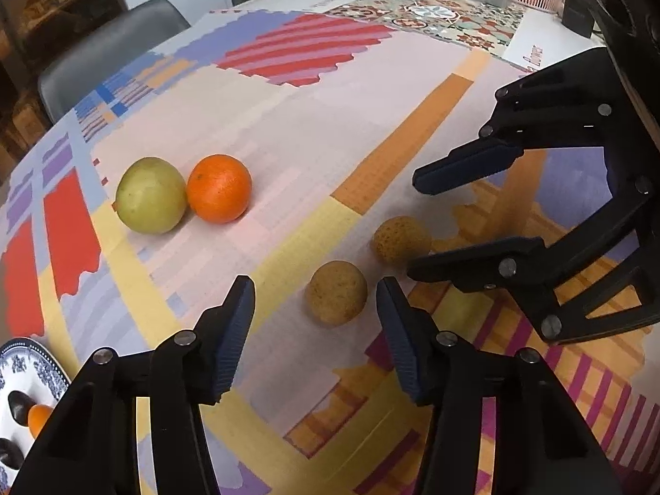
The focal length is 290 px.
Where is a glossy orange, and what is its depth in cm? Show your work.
Pixel: (219, 186)
Edges: (218, 154), (218, 223)
Size in the image = 223 − 154 = 69 px
Real size ≈ 4.0 cm
Distance = focal length × real size ÷ size in the image = 290 × 4.0 ÷ 69 = 16.8 cm
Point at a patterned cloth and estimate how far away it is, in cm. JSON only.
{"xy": [417, 6], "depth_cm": 40.6}
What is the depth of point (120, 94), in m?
0.357
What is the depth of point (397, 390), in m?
0.110
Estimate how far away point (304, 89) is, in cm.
25.7
